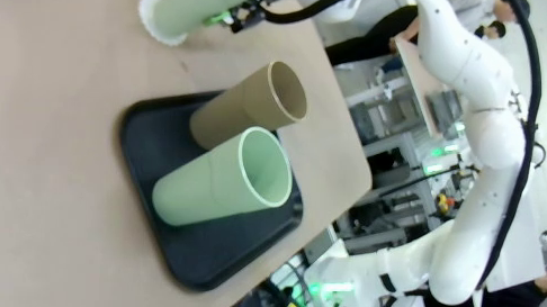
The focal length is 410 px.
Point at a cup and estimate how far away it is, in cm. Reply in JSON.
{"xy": [269, 101], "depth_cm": 49.8}
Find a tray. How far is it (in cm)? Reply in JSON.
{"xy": [204, 253], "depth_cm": 54.8}
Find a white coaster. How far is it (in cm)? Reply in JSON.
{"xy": [149, 0], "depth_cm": 57.3}
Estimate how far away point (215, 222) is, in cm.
58.1
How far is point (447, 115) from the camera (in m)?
2.153
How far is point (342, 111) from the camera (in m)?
1.045
